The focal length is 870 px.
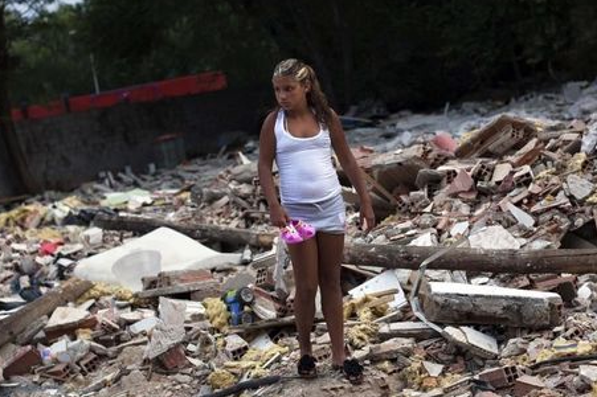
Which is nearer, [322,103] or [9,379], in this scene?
[322,103]

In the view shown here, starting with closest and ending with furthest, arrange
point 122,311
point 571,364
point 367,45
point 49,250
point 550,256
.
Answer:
point 571,364, point 550,256, point 122,311, point 49,250, point 367,45

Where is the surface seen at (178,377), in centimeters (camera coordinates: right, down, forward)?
(-75, 111, 545)

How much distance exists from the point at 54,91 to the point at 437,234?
21.5 metres

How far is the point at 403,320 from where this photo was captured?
18.2 ft

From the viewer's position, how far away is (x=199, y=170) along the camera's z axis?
18.4 m

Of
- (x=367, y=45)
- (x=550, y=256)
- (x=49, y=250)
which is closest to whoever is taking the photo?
(x=550, y=256)

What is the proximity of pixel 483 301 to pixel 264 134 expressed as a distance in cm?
156

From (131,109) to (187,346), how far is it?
17209mm

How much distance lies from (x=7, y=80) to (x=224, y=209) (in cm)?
1117

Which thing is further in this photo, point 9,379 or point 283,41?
point 283,41

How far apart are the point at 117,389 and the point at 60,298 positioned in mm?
1611

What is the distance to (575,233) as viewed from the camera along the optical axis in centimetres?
640

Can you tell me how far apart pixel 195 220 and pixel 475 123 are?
6209 mm

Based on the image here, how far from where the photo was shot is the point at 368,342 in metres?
5.36

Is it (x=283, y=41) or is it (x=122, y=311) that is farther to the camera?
(x=283, y=41)

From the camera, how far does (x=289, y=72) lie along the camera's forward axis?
14.7 ft

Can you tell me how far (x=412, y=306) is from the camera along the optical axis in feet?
18.1

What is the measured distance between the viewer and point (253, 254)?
7.96 m

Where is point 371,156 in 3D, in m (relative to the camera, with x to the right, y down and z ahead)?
(0.79, -0.45, 9.49)

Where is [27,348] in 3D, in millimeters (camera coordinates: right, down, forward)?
(-1814, 1004, 5893)

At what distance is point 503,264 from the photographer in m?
5.44

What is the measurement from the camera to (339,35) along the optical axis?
2322 centimetres
